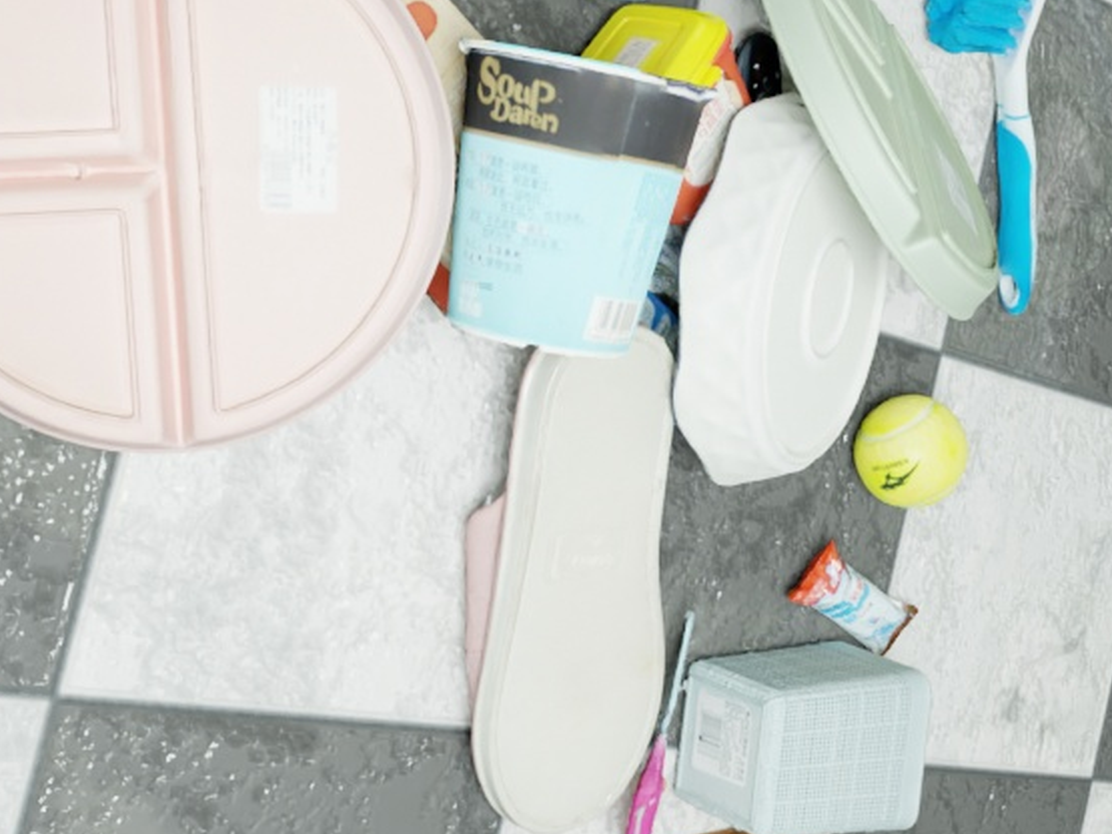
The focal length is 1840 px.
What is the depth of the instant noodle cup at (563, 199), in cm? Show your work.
Endpoints: (593, 59), (539, 348)
Real size ≈ 12.3 cm
Size in the image = √((593 - 539)² + (348 - 59)²) = 294 px
Depth = focal length × real size / size in the image = 1840 × 12.3 / 294 = 77.0 cm
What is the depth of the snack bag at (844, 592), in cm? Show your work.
Endpoints: (806, 566), (898, 637)
Real size ≈ 6.8 cm
Size in the image = √((898 - 806)² + (637 - 566)²) = 116 px
Depth = focal length × real size / size in the image = 1840 × 6.8 / 116 = 107.9 cm
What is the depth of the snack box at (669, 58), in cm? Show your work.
Endpoints: (610, 14), (706, 195)
Real size ≈ 10.1 cm
Size in the image = √((706 - 610)² + (195 - 14)²) = 205 px
Depth = focal length × real size / size in the image = 1840 × 10.1 / 205 = 90.7 cm
